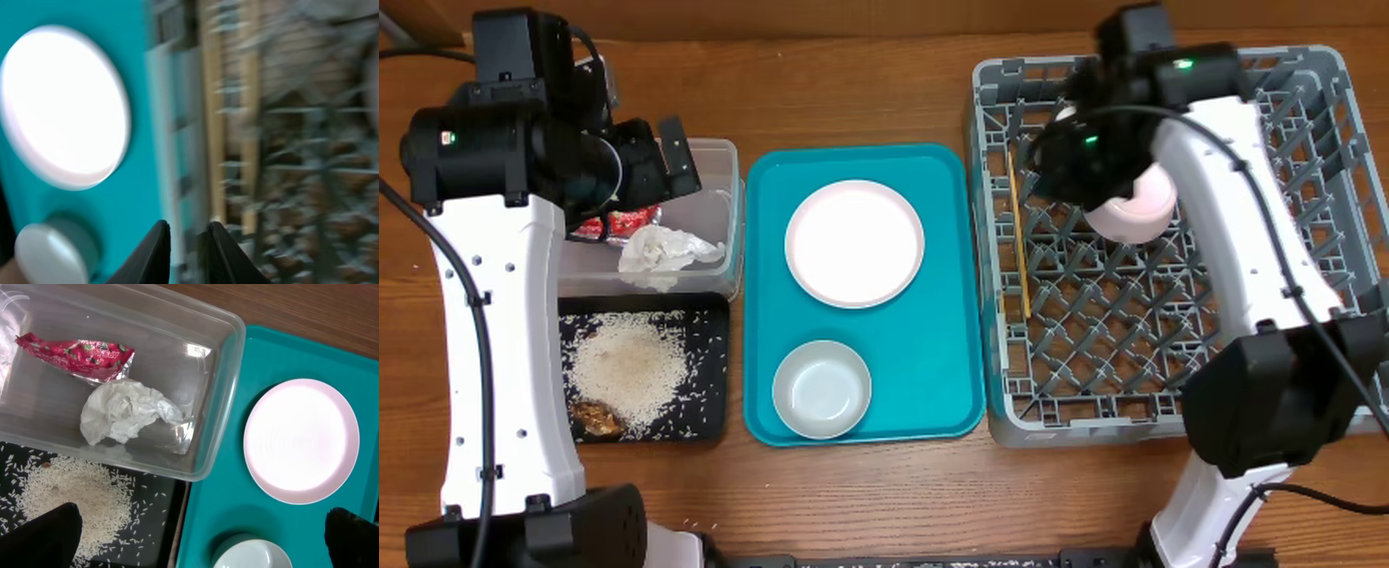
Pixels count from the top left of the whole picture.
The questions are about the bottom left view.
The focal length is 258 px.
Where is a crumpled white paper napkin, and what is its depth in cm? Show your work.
Location: (127, 410)
Opposite edges: (80, 425), (163, 396)
Size in the image = sqrt((163 - 80)^2 + (425 - 396)^2) = 88 px
True size ≈ 10.6 cm
Distance from the camera = focal length * true size / size in the image = 258 * 10.6 / 88 = 31.1 cm
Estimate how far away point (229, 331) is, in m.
0.296
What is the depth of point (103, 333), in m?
0.347
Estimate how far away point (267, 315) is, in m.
0.389
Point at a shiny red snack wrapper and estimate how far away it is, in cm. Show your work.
Location: (73, 354)
Opposite edges: (71, 374), (75, 341)
Size in the image = sqrt((75 - 71)^2 + (374 - 341)^2) = 33 px
True size ≈ 4.1 cm
Distance from the camera = focal length * true size / size in the image = 258 * 4.1 / 33 = 32.1 cm
